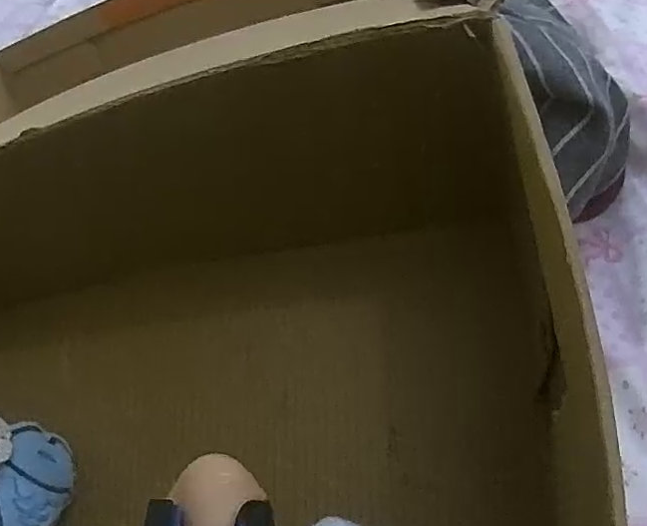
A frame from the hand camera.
The camera is separated from the surface at x=249, y=373 by 24.1 cm.
For the surface at x=476, y=445 versus the surface at x=73, y=351, closer to the camera is the surface at x=476, y=445.
The vector from the surface at x=249, y=373 to the surface at x=476, y=445 has a length of 9.4 cm.
Relative to the camera, the surface at x=402, y=391 sits at a depth of 22.1 cm.
From where the picture was taken, the surface at x=613, y=513 is about 9.7 cm away.
Measured in 3D, the distance from the surface at x=613, y=513 to the surface at x=353, y=431 is 12.9 cm.
